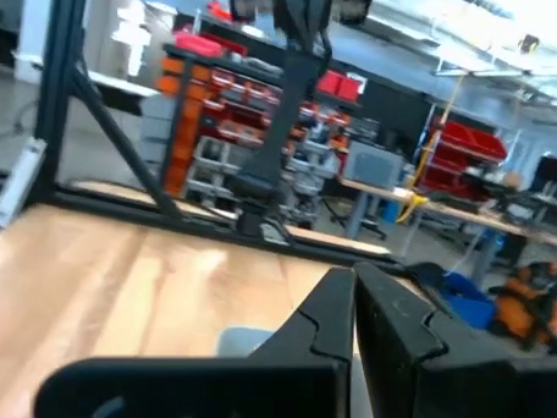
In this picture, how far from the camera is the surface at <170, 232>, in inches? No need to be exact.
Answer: Approx. 29 in
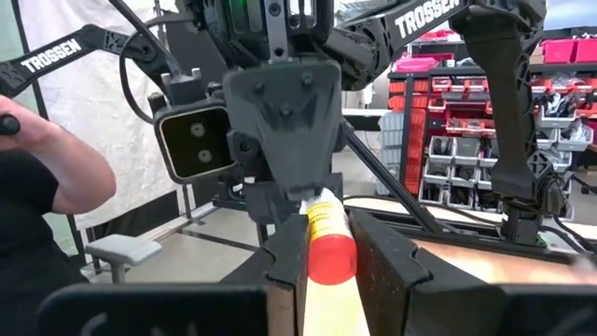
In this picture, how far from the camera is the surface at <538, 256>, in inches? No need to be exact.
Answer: Approx. 19 in
